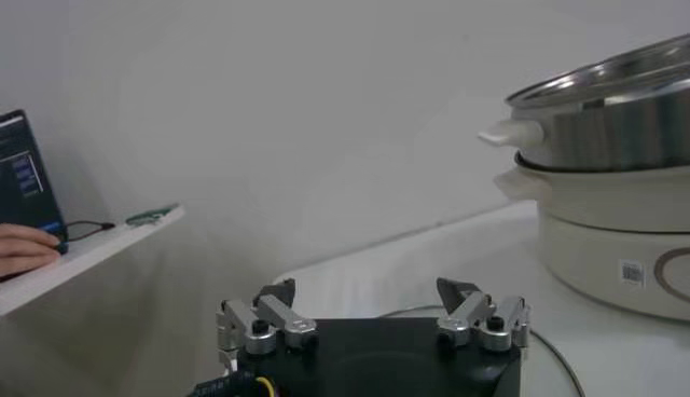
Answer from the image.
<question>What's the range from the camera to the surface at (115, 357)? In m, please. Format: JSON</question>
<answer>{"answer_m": 0.854}</answer>
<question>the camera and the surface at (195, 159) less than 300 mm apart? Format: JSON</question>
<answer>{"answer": false}</answer>
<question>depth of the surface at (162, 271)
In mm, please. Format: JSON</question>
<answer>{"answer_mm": 785}</answer>
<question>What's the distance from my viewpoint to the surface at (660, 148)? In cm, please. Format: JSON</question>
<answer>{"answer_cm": 26.4}</answer>
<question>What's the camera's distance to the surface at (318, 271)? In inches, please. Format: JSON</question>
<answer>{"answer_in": 27.1}</answer>
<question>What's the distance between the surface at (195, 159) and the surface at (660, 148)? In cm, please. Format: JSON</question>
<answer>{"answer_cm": 70.6}</answer>
